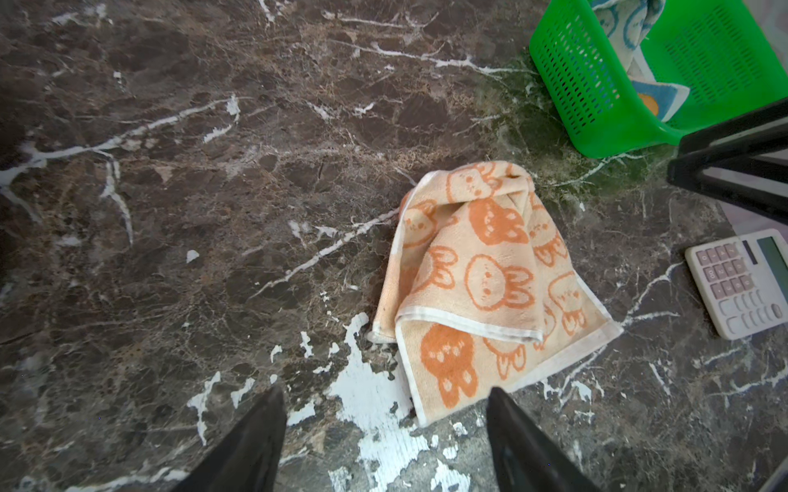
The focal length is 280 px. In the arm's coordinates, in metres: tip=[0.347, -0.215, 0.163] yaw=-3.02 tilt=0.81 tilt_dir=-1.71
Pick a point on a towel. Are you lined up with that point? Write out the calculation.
Towel: at (481, 281)
Where the gripper would land if lowered straight down: (332, 366)
Error right in the image ≈ 0.131 m
Error up in the image ≈ 0.069 m
Image right, in the arm's axes = (cos(yaw), sin(yaw)) = (cos(-3.02), sin(-3.02)) = (-0.993, -0.121)
Image up, in the arm's axes = (-sin(yaw), cos(yaw)) = (0.121, -0.993)
Move = error right × image right + error up × image up = 0.131 × (-0.993, -0.121) + 0.069 × (0.121, -0.993) = (-0.122, -0.084) m
Target = tip + move = (0.347, -0.215) + (-0.122, -0.084) = (0.225, -0.299) m
Distance to move = √((-0.122)² + (-0.084)²) = 0.148 m
Lined up (within 0.02 m)? 0.148 ≥ 0.02, so no
